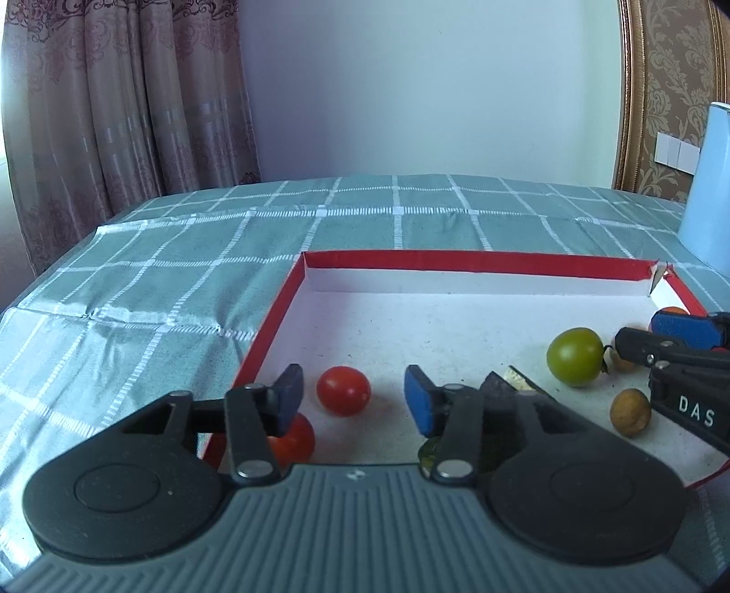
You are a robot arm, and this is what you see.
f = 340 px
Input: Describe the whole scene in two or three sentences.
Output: A dark gripper reaches over a shallow white tray with a red rim, which holds round red, green and brown items. The tray sits on a table covered with a grey-green cloth crossed by white lines. Behind the table are a pale wall, a patterned curtain on the left and a gold-trimmed patterned panel on the right.
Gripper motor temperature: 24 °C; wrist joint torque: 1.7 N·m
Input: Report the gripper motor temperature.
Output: 24 °C
Input: Depth estimate for the red tomato at (343,390), please. (Unit: centimetres)
Output: approximately 16.0 cm
Input: For this image, determine the depth of the brown fruit at (631,412). (Unit: centimetres)
Output: approximately 12.5 cm
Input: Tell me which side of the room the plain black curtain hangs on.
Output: The curtain on the left isn't plain black; it is pinkish-mauve with a darker ornate pattern.
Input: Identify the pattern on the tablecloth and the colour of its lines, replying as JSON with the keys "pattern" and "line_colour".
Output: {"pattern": "grid", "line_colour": "white"}
